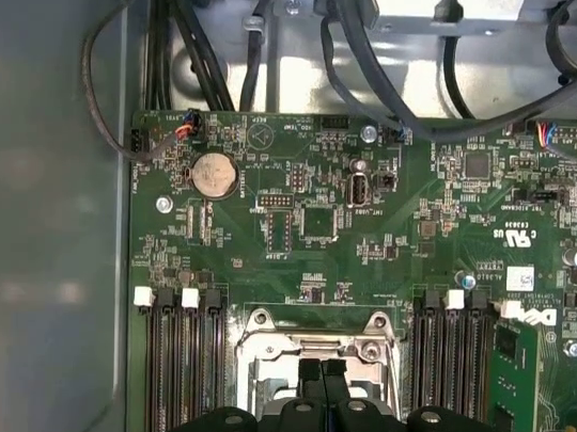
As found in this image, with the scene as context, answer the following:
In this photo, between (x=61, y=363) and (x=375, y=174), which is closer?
(x=61, y=363)

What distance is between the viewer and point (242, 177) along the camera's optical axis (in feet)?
0.653

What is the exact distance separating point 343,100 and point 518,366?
0.143 meters

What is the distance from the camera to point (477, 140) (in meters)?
0.197

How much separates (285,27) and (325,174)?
0.079 meters

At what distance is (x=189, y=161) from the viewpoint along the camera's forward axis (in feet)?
0.655

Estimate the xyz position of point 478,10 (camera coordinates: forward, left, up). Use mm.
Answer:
(115, -53, 57)

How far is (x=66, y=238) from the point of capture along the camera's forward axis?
0.152 meters

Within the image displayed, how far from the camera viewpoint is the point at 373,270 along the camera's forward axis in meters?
0.198

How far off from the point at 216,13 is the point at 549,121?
0.166 metres

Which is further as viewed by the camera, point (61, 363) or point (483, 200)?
point (483, 200)

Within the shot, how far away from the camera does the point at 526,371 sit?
0.552ft

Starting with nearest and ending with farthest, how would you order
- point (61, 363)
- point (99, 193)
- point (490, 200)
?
point (61, 363) → point (99, 193) → point (490, 200)

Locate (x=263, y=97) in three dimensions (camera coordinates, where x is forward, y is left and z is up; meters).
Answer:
(0.213, 0.013, 0.059)

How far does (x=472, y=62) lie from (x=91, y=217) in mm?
192

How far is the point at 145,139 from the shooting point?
197 mm

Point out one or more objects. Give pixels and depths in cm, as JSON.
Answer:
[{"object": "round silver coin battery", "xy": [216, 173], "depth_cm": 19.3}]

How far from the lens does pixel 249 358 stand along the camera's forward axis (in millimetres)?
197
